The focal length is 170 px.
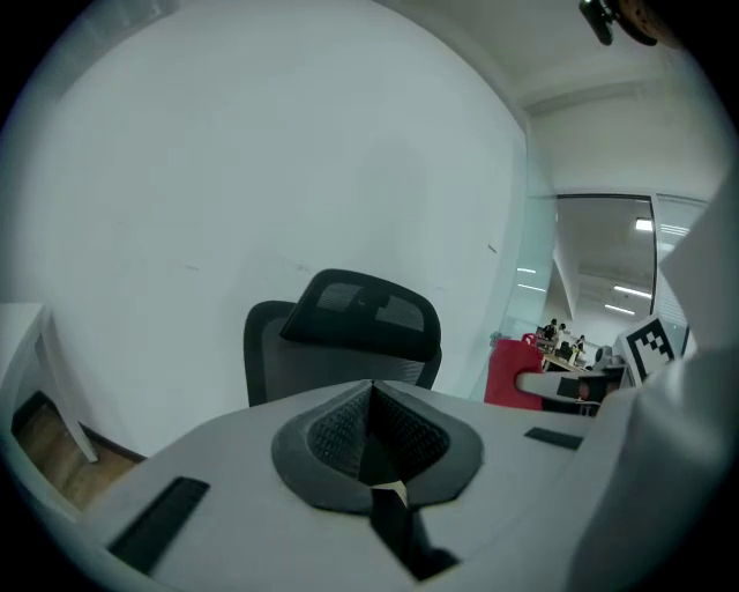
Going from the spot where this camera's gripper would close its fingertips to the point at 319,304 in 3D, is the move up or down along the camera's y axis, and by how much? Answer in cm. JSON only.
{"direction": "up", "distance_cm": 3.5}

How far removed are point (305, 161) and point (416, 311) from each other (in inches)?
19.20

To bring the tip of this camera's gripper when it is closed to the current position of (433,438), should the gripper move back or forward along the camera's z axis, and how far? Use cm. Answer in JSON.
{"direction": "back", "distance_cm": 5.3}

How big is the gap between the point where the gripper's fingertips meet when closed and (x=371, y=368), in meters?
0.359

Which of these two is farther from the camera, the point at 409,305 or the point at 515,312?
the point at 515,312

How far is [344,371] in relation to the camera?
0.419 metres

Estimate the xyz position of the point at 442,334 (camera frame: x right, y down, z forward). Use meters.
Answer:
(0.307, 0.166, 0.695)

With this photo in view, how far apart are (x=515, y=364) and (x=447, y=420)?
0.184 meters

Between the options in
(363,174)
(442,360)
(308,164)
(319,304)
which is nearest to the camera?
(319,304)

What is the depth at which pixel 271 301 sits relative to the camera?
37.4 cm

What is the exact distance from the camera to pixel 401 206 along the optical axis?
0.514 meters

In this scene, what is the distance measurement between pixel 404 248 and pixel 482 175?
598 mm

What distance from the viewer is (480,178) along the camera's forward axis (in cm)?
64.3

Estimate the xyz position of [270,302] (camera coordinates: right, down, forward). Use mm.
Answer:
(-230, 16, 372)

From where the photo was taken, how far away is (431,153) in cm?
51.9

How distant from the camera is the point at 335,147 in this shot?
0.399 meters

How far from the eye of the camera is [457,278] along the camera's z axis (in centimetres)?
67.3

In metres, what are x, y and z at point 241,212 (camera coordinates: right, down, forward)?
(-0.313, -0.204, 0.347)

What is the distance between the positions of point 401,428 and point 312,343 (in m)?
0.357

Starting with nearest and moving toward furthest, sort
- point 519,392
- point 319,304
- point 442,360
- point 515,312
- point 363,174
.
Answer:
point 519,392 < point 319,304 < point 363,174 < point 442,360 < point 515,312

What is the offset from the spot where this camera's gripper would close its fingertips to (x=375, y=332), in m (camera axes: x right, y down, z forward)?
(0.006, 0.035, 0.299)

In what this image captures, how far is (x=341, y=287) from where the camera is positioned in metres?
0.366

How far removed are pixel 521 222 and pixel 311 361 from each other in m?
1.322

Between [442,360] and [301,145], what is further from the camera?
[442,360]

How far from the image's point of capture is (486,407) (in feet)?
0.211

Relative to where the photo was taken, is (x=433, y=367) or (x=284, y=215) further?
(x=433, y=367)

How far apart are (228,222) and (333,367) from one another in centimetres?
44.4
